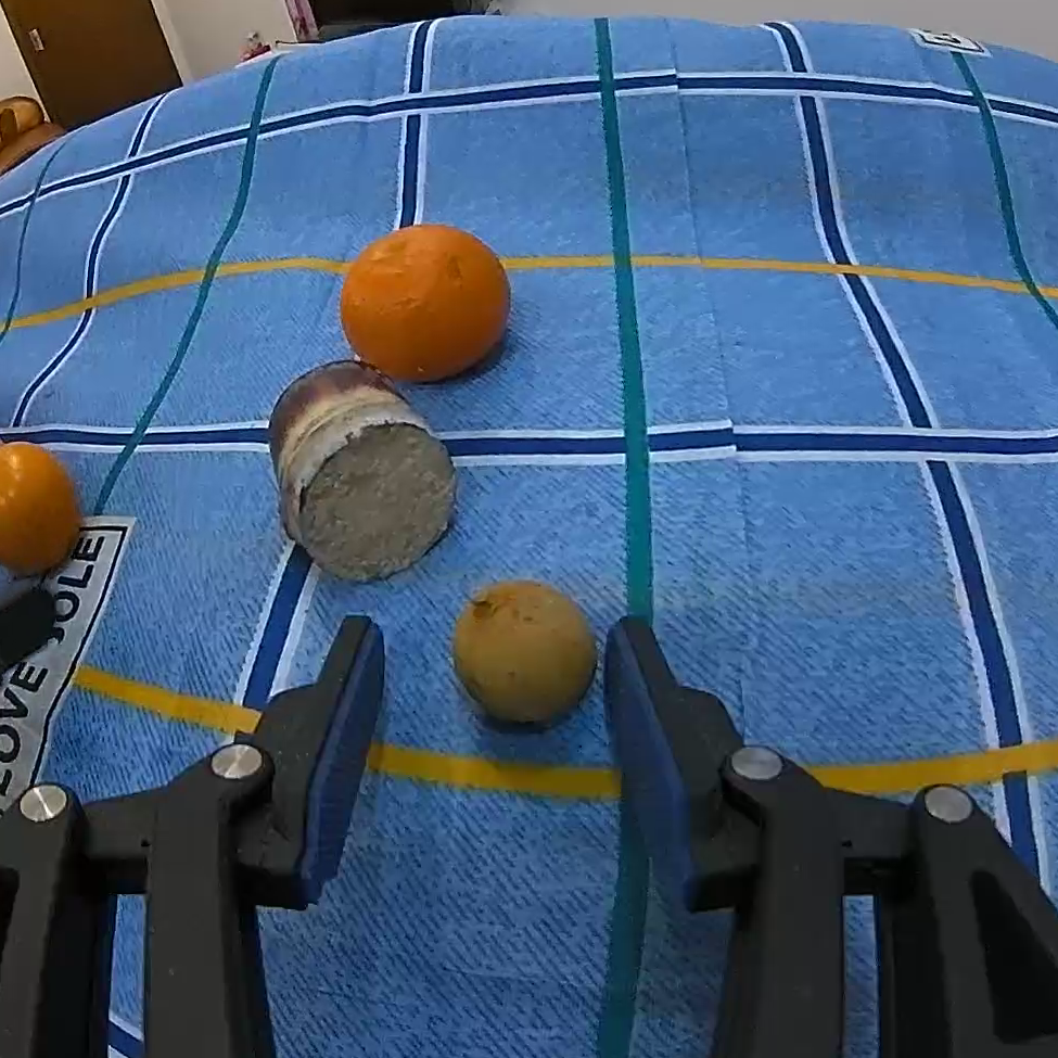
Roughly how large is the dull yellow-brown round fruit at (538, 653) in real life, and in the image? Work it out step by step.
Real size: about 2.6 cm
Edges: (450, 653), (597, 653)
Size in pixels = 597 - 450 = 147 px
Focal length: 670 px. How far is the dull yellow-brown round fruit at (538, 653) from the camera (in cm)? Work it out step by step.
Depth = focal length * real size / size in pixels = 670 * 2.6 / 147 = 11.9 cm
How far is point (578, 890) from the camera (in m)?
0.096
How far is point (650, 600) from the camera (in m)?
0.130
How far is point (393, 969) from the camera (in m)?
0.089
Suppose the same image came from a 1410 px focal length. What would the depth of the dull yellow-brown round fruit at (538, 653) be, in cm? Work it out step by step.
Depth = focal length * real size / size in pixels = 1410 * 2.6 / 147 = 24.9 cm
